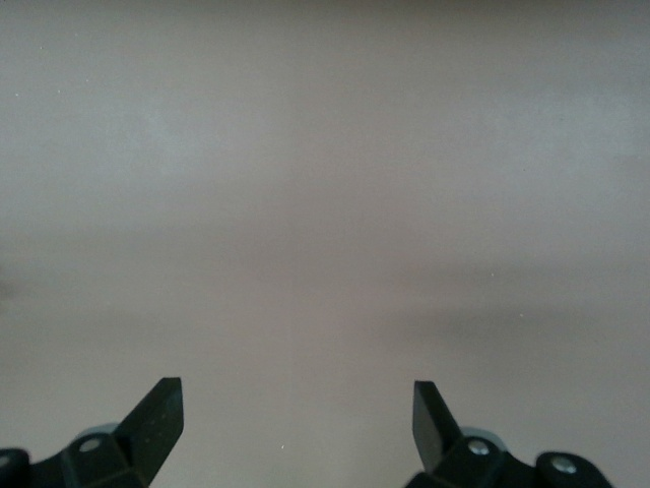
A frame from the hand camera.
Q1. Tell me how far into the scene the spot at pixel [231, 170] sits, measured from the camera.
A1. 563 mm

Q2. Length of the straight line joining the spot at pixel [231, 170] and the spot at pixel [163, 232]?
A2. 137 mm

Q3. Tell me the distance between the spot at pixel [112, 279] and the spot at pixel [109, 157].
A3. 180 mm

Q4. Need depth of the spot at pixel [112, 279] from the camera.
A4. 588 mm

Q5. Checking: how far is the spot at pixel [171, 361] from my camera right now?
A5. 609 mm

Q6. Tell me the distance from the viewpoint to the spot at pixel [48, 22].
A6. 533 mm

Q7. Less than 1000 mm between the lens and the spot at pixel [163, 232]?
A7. yep

